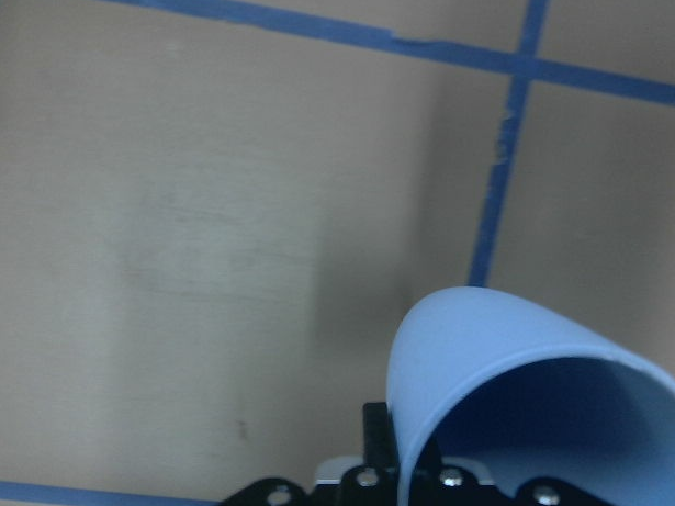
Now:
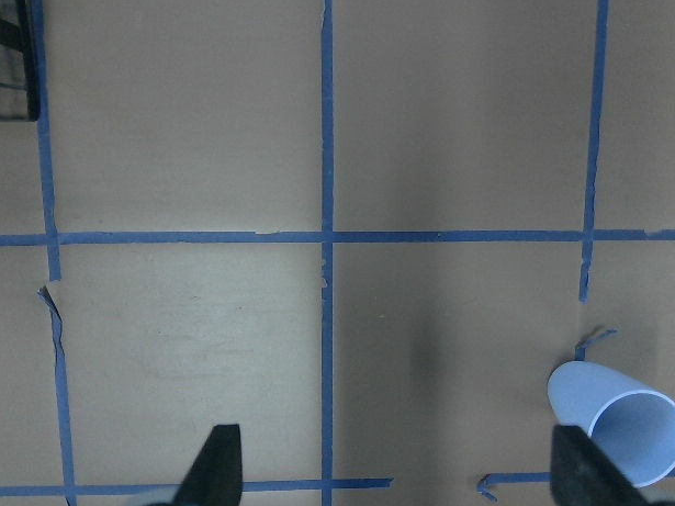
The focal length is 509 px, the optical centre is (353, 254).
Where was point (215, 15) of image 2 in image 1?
out of view
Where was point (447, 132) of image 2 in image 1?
out of view
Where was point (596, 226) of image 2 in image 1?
out of view
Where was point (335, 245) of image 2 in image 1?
[534, 85]
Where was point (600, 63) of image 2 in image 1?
out of view
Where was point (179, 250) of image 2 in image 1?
[237, 43]
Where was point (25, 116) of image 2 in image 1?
out of view
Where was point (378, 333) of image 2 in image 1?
[576, 267]
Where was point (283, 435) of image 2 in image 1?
hidden
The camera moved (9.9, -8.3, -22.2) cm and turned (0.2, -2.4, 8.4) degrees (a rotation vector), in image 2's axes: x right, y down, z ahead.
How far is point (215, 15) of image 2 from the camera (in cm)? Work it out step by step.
Match in image 1: out of view, so can't triangulate
Estimated depth: about 43.0 cm
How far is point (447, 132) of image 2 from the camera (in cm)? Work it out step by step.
Match in image 1: out of view, so can't triangulate
Estimated depth: about 45.3 cm
